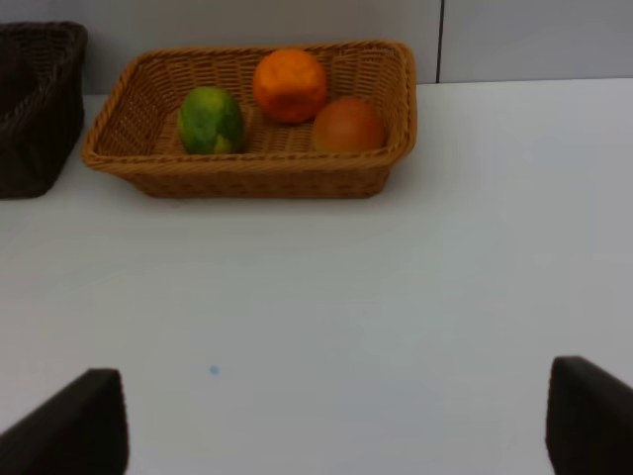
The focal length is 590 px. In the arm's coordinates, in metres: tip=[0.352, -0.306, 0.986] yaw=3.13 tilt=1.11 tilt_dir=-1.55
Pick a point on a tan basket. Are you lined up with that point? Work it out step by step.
Tan basket: at (247, 170)
Going straight down, the gripper lands: below the picture
Gap right in the picture ≈ -0.074 m
Gap up in the picture ≈ 0.311 m
Picture right, in the arm's axes = (cos(yaw), sin(yaw)) = (cos(3.13), sin(3.13)) = (-1.000, 0.012)
Picture up, in the arm's axes = (-sin(yaw), cos(yaw)) = (-0.012, -1.000)
Move = gap right × picture right + gap up × picture up = -0.074 × (-1.000, 0.012) + 0.311 × (-0.012, -1.000) = (0.070, -0.312) m
New position = tip + move = (0.352, -0.306) + (0.070, -0.312) = (0.422, -0.618) m
Distance to move = √(0.070² + (-0.312)²) = 0.320 m
Lined up (within 0.02 m)? 0.320 ≥ 0.02, so no
